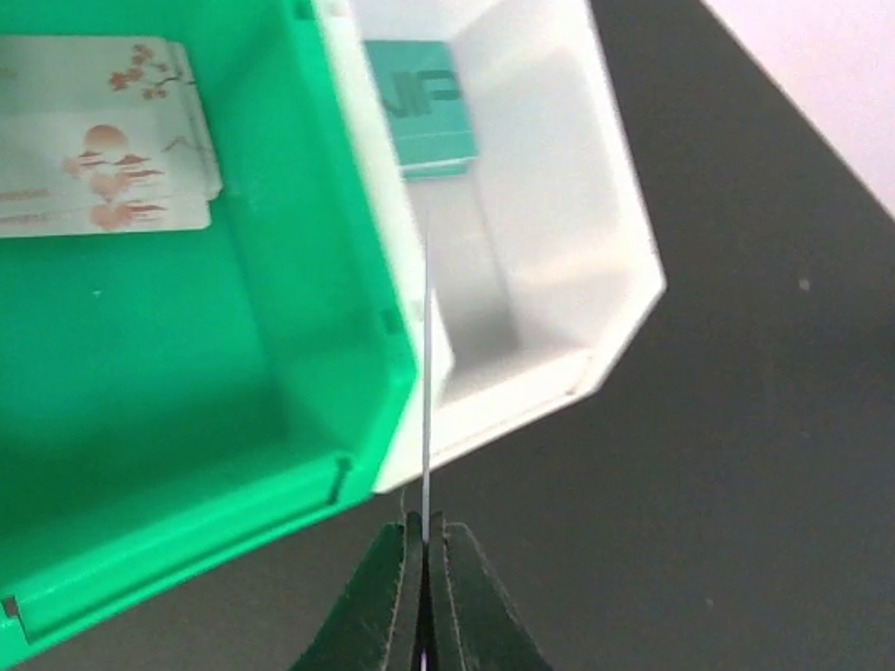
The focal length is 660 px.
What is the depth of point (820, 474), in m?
0.46
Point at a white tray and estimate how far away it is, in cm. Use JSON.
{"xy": [586, 259], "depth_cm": 26.7}
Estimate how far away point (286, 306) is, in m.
0.22
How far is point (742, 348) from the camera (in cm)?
42.6
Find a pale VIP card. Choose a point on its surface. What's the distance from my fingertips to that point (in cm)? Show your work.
Where the fingertips would meet: at (424, 557), depth ≈ 9.6 cm
Pale VIP card: at (54, 132), depth ≈ 20.2 cm
Forward = object depth - fingertip depth = 20.2 - 9.6 = 10.6 cm
Right of the fingertips ≈ -11.4 cm
Down from the fingertips ≈ -9.5 cm
Total distance = √(forward² + right² + down²) = √(10.6² + (-11.4)² + (-9.5)²) = 18.2 cm
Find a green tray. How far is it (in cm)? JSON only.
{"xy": [137, 428], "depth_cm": 21.0}
